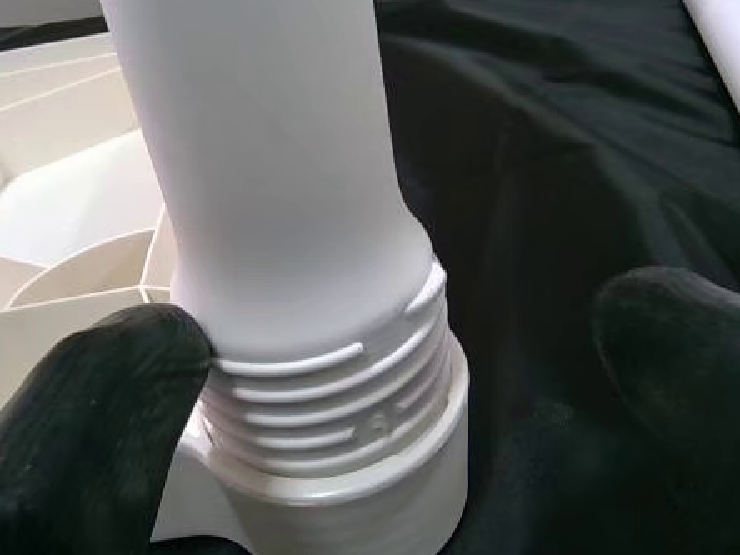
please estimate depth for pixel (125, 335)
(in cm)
7.7 cm
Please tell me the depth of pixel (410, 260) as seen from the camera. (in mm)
104 mm
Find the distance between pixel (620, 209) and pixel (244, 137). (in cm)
19.6 cm
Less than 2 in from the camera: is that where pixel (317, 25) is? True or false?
false
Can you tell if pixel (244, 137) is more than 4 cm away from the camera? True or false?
true
